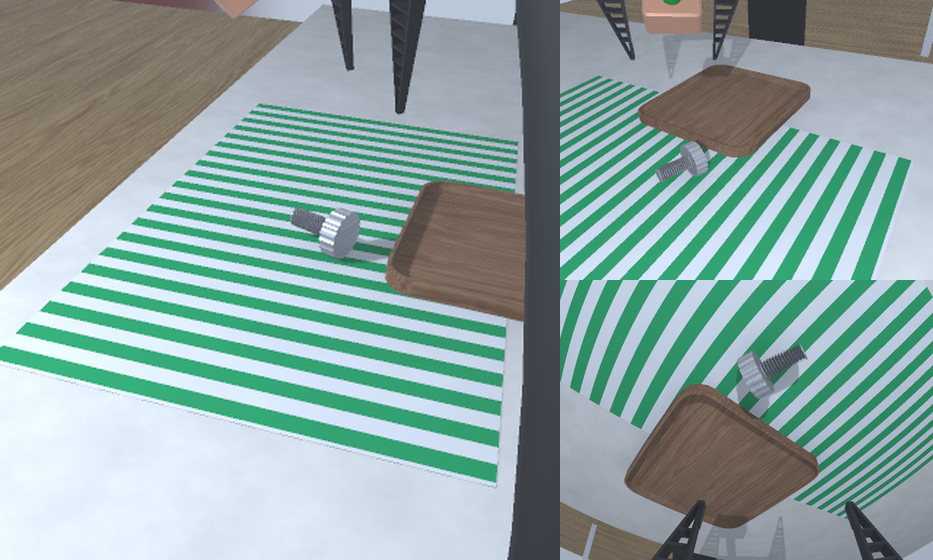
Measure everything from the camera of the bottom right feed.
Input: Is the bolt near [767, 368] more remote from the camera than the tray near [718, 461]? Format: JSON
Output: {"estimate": false}
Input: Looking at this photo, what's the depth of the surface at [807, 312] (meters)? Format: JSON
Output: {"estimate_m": 0.225}
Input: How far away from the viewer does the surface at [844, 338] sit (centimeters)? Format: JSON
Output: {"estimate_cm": 24.2}
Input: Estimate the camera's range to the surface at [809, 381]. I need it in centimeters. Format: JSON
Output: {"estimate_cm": 27.7}
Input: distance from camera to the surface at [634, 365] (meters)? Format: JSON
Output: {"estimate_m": 0.256}
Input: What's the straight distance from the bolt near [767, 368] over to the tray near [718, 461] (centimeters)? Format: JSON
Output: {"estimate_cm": 17.3}
